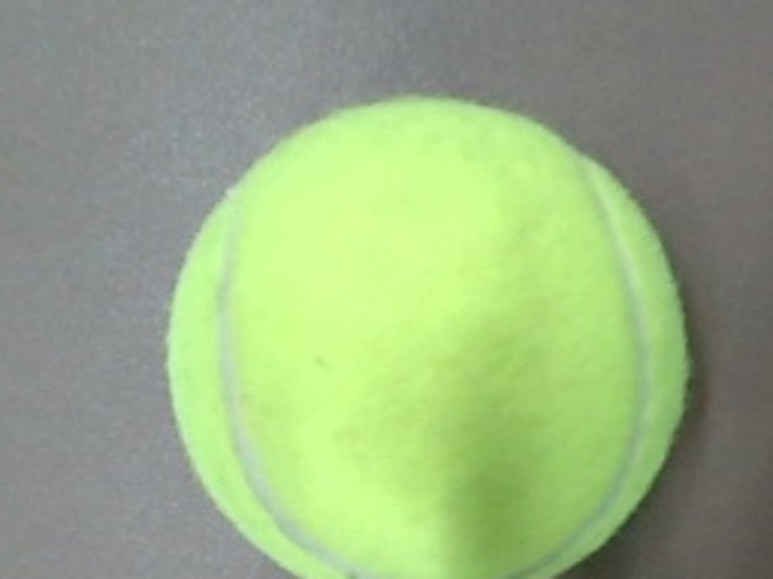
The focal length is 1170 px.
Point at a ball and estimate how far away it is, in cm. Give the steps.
Pixel: (427, 351)
Endpoints: (214, 207), (640, 505)
Apparent span = √((640 - 214)² + (505 - 207)²) = 520 px
Actual span ≈ 6.5 cm
Distance from the camera = focal length · actual span / apparent span = 1170 · 6.5 / 520 = 14.6 cm
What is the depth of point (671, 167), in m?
0.170
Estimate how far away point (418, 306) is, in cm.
13.2
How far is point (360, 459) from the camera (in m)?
0.135
